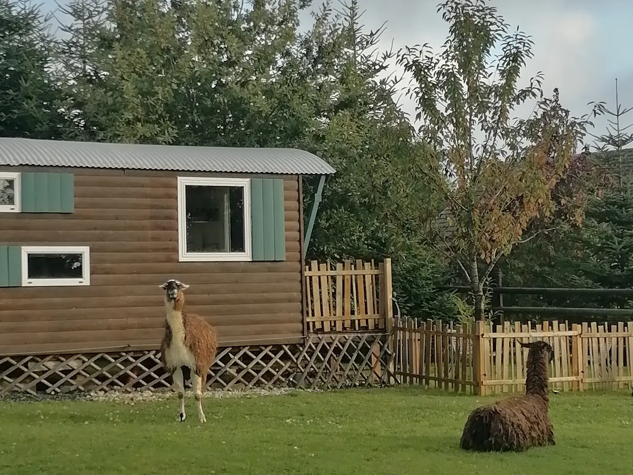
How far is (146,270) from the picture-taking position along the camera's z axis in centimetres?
1313

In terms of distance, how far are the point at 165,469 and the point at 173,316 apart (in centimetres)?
312

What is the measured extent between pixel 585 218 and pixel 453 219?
617 cm

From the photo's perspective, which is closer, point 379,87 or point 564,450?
point 564,450

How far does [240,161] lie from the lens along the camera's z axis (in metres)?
13.8

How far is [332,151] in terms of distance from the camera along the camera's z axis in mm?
18498

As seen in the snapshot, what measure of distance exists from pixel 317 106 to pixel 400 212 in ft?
16.0

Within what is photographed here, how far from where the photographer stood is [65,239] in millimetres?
12636

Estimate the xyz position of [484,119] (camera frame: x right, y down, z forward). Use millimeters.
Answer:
(2793, -1958, 14795)

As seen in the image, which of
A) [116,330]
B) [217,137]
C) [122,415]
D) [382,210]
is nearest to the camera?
[122,415]

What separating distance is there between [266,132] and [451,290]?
5.60 meters

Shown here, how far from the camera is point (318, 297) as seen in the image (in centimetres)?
1454

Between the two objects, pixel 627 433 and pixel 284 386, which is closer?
pixel 627 433

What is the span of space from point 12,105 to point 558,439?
54.0ft

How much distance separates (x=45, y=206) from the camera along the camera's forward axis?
1249 cm

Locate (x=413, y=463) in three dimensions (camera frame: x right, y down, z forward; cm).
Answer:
(85, 198, 777)

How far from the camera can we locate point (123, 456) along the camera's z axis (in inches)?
313

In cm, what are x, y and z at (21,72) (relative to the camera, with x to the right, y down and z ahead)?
(-713, -398, 2158)

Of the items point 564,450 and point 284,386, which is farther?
point 284,386

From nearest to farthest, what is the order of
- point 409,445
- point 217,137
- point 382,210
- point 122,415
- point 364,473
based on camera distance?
point 364,473, point 409,445, point 122,415, point 382,210, point 217,137

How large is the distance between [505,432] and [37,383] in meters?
7.14

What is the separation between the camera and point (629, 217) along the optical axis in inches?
756

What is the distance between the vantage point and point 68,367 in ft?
41.9
